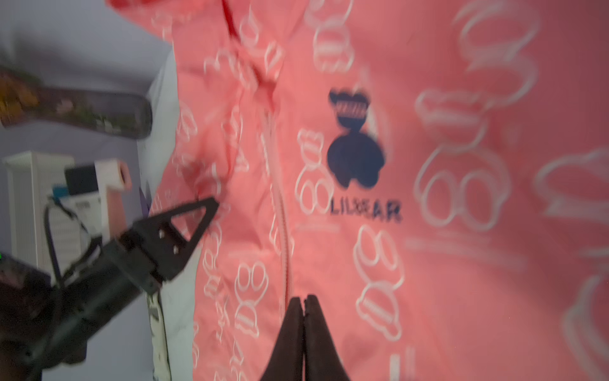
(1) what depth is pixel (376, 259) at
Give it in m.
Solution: That's 0.15 metres.
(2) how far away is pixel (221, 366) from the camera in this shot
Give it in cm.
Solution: Looks like 29 centimetres.
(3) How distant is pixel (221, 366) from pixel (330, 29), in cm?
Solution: roughly 38 centimetres
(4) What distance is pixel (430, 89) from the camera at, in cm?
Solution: Depth: 13 centimetres.
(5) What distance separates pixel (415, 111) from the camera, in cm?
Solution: Roughly 13 centimetres from the viewpoint.
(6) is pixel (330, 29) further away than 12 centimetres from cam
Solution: Yes.
